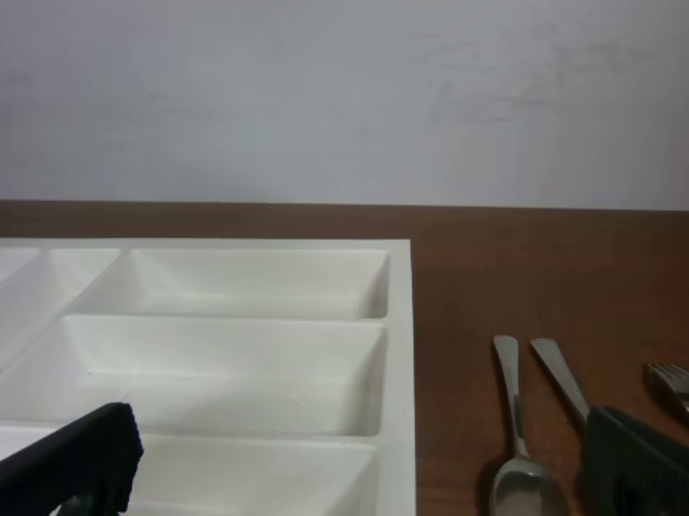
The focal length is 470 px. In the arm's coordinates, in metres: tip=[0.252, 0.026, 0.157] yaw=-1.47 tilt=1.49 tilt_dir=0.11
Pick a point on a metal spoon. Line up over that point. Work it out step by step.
Metal spoon: pixel (526, 495)
Going straight down, the gripper lands: below the image
Gap right in the image ≈ 0.089 m
Gap up in the image ≈ 0.096 m
Image right, in the arm's axes = (cos(yaw), sin(yaw)) = (cos(-1.47), sin(-1.47)) = (0.101, -0.995)
Image up, in the arm's axes = (-sin(yaw), cos(yaw)) = (0.995, 0.101)
Move = gap right × image right + gap up × image up = 0.089 × (0.101, -0.995) + 0.096 × (0.995, 0.101) = (0.105, -0.079) m
Target = tip + move = (0.252, 0.026) + (0.105, -0.079) = (0.357, -0.053) m
Distance to move = √(0.105² + (-0.079)²) = 0.131 m
Already lined up (within 0.02 m)? 0.131 ≥ 0.02, so no
